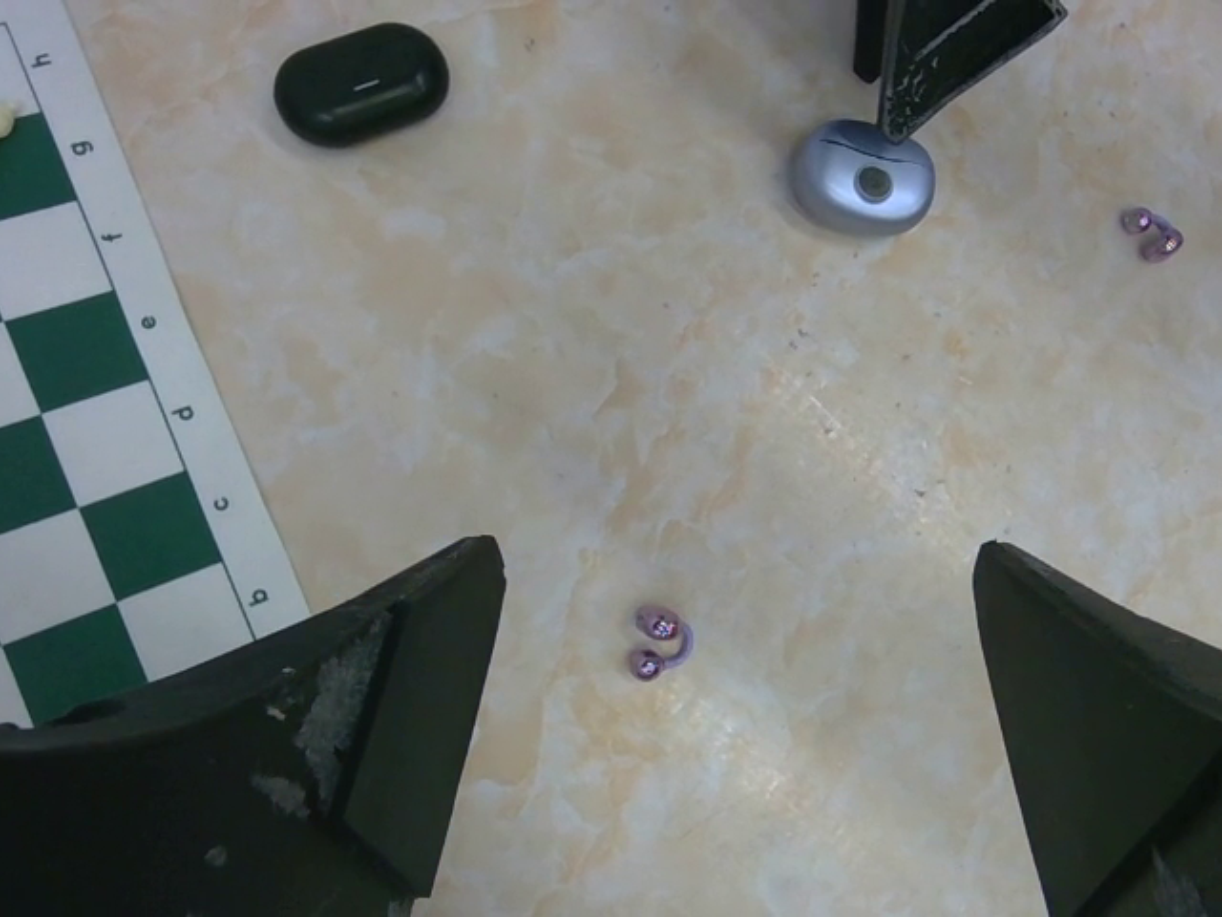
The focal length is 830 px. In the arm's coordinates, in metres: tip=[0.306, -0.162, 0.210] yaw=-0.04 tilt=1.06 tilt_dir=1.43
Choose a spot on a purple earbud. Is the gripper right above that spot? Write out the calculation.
Purple earbud: at (659, 629)
Where the gripper would land: (644, 590)
Offset right in the picture ≈ 0.006 m
Offset up in the picture ≈ -0.016 m
Picture right, in the arm's axes = (cos(yaw), sin(yaw)) = (cos(-0.04), sin(-0.04)) = (0.999, -0.040)
Picture up, in the arm's axes = (-sin(yaw), cos(yaw)) = (0.040, 0.999)
Move = offset right * picture right + offset up * picture up = 0.006 * (0.999, -0.040) + (-0.016) * (0.040, 0.999) = (0.005, -0.016) m
Target = tip + move = (0.306, -0.162) + (0.005, -0.016) = (0.311, -0.178) m
Distance to move = sqrt(0.005^2 + (-0.016)^2) = 0.017 m
Lined up (within 0.02 m)? 0.017 < 0.02, so yes
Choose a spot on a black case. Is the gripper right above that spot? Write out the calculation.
Black case: at (361, 85)
Where the gripper would land: (644, 590)
Offset right in the picture ≈ -0.117 m
Offset up in the picture ≈ 0.191 m
Picture right, in the arm's axes = (cos(yaw), sin(yaw)) = (cos(-0.04), sin(-0.04)) = (0.999, -0.040)
Picture up, in the arm's axes = (-sin(yaw), cos(yaw)) = (0.040, 0.999)
Move = offset right * picture right + offset up * picture up = -0.117 * (0.999, -0.040) + 0.191 * (0.040, 0.999) = (-0.109, 0.195) m
Target = tip + move = (0.306, -0.162) + (-0.109, 0.195) = (0.197, 0.033) m
Distance to move = sqrt((-0.109)^2 + 0.195^2) = 0.223 m
Lined up (within 0.02 m)? 0.223 >= 0.02, so no
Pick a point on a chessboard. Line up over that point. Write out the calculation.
Chessboard: at (23, 480)
Where the gripper would land: (644, 590)
Offset right in the picture ≈ -0.226 m
Offset up in the picture ≈ 0.036 m
Picture right, in the arm's axes = (cos(yaw), sin(yaw)) = (cos(-0.04), sin(-0.04)) = (0.999, -0.040)
Picture up, in the arm's axes = (-sin(yaw), cos(yaw)) = (0.040, 0.999)
Move = offset right * picture right + offset up * picture up = -0.226 * (0.999, -0.040) + 0.036 * (0.040, 0.999) = (-0.224, 0.045) m
Target = tip + move = (0.306, -0.162) + (-0.224, 0.045) = (0.082, -0.117) m
Distance to move = sqrt((-0.224)^2 + 0.045^2) = 0.228 m
Lined up to begin with (within 0.02 m)? 0.228 >= 0.02, so no
